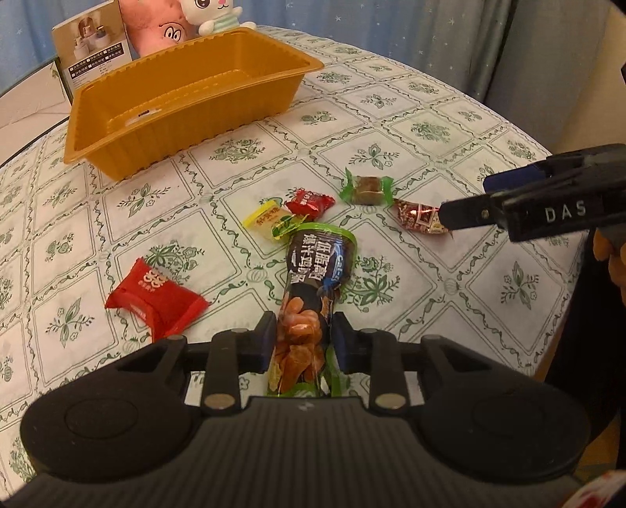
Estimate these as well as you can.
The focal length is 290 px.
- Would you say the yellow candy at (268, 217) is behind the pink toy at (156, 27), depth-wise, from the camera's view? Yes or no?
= No
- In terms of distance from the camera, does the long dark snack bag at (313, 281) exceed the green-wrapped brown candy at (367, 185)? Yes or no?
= No
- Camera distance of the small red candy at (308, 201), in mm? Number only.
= 201
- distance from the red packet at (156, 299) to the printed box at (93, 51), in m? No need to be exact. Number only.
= 0.49
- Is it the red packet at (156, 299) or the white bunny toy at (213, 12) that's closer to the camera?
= red packet
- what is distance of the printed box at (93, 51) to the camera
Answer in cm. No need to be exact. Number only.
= 32
